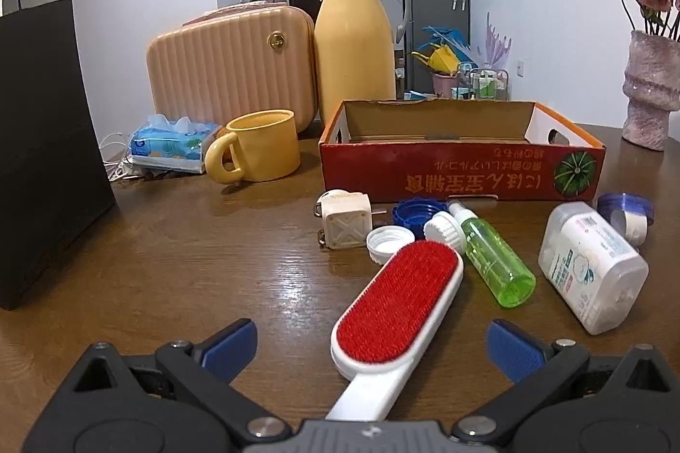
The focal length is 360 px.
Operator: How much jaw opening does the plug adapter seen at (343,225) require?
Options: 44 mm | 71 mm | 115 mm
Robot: 44 mm
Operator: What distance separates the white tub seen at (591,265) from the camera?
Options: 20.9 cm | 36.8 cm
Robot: 20.9 cm
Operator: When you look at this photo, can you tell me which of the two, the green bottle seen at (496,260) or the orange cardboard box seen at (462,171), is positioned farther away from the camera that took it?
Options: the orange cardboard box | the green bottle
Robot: the orange cardboard box
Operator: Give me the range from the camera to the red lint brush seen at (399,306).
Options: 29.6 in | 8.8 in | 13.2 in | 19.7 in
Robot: 8.8 in
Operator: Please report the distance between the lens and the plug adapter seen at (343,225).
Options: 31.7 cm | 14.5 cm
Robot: 31.7 cm
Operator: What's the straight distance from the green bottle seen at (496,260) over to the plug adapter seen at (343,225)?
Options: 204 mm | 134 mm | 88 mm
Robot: 134 mm
